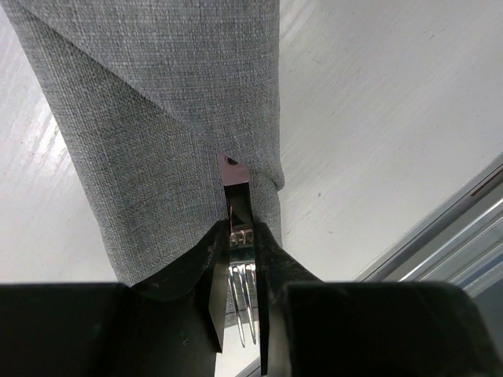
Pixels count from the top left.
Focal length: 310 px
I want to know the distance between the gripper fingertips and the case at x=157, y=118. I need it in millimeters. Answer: 63 mm
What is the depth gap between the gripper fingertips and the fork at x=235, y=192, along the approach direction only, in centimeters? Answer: 0.9 cm
